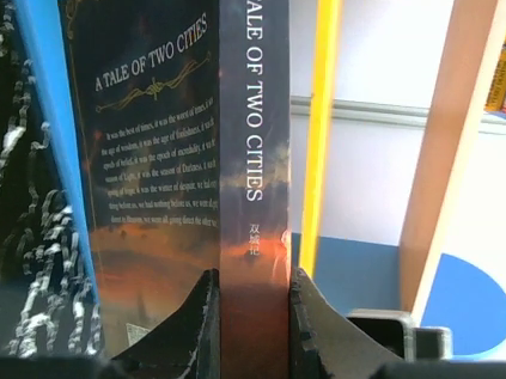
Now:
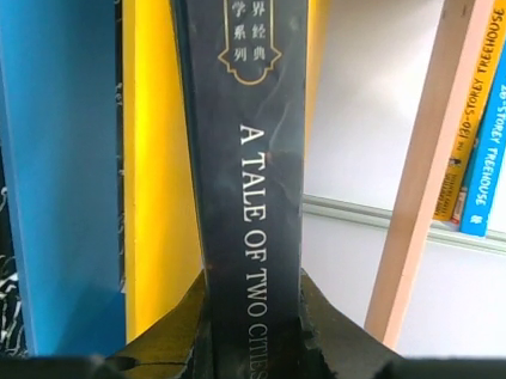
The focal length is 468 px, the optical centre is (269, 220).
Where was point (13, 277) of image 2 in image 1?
[67, 210]
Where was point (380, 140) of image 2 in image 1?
[408, 33]
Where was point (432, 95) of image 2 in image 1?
out of view
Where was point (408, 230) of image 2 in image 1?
[455, 126]
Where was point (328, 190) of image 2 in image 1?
[354, 92]
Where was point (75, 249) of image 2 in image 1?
hidden
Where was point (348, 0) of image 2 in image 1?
out of view
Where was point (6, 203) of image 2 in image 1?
[49, 138]
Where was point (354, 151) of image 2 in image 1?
[380, 48]
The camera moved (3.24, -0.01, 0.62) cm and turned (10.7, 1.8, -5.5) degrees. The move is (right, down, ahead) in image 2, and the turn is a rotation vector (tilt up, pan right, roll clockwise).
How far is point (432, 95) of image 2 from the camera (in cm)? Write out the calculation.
Match in image 1: out of view, so can't triangulate
Depth: about 44.5 cm
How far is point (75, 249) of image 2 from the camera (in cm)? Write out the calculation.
Match in image 1: hidden, so can't triangulate
Depth: about 59.7 cm
